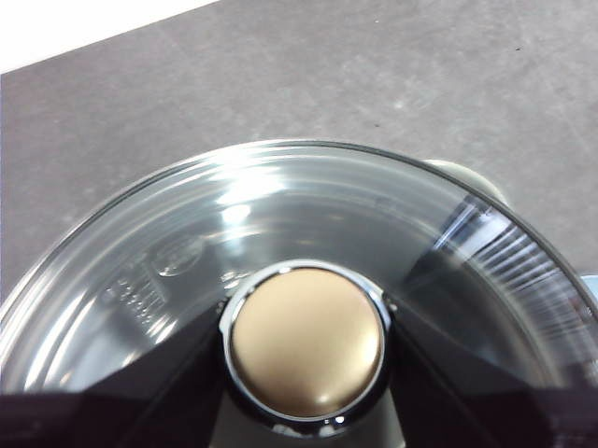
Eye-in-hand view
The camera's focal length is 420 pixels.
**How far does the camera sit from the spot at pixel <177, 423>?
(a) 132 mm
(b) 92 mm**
b

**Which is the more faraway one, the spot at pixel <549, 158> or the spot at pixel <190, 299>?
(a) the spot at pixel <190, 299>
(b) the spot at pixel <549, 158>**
b

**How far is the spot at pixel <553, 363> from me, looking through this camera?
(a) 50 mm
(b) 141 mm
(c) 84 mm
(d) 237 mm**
b

